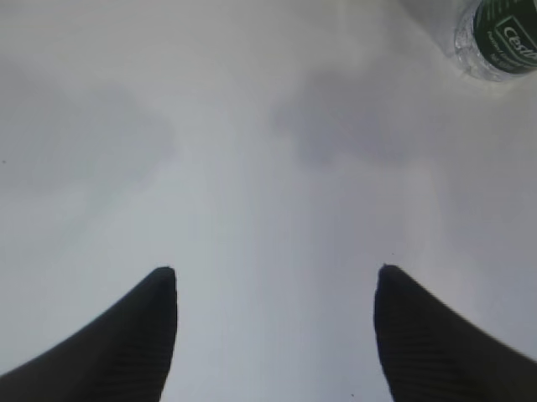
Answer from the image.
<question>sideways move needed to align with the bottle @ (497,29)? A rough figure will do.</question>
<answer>Right 13 centimeters</answer>
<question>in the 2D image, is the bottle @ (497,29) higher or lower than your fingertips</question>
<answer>Higher</answer>
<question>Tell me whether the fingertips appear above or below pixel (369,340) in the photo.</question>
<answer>Above</answer>
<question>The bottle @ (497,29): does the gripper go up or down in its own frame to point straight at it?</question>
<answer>Up</answer>
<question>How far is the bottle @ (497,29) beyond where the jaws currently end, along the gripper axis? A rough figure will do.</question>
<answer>16 centimeters</answer>
